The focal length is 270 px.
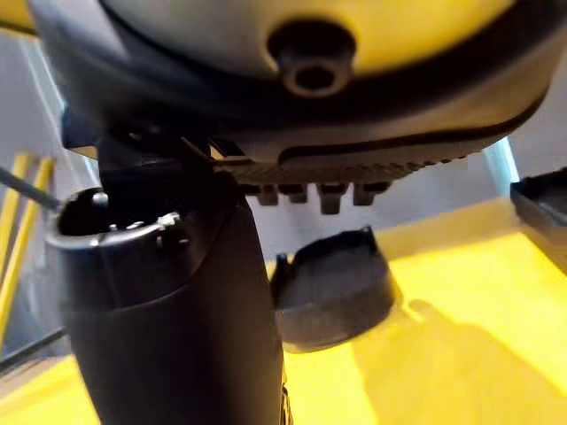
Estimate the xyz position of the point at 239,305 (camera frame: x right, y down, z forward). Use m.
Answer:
(-0.012, 0.021, 0.065)

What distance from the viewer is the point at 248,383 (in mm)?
67

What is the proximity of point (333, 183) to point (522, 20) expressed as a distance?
2.38 inches

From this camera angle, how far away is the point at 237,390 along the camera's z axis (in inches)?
2.48

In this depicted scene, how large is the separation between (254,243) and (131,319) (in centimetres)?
3.6

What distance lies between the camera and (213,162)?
6.9 cm

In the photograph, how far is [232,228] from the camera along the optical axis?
0.065 metres

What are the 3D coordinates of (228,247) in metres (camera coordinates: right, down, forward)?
(-0.014, 0.007, 0.062)

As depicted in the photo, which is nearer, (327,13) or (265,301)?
(327,13)

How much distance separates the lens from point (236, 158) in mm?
68

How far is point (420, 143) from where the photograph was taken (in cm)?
6.4

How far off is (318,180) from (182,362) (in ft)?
0.199

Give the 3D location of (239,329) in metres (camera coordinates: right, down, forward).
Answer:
(-0.011, 0.027, 0.064)

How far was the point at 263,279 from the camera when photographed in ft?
0.263

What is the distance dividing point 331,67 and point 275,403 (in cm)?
8.9

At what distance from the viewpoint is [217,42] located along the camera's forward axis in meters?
0.045

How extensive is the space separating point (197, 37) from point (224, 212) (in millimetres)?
34

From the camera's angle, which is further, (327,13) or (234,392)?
(234,392)

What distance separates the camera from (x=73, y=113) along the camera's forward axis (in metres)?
0.060

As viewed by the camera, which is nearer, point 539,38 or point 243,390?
point 539,38

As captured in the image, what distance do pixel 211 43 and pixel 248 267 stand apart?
0.162 ft
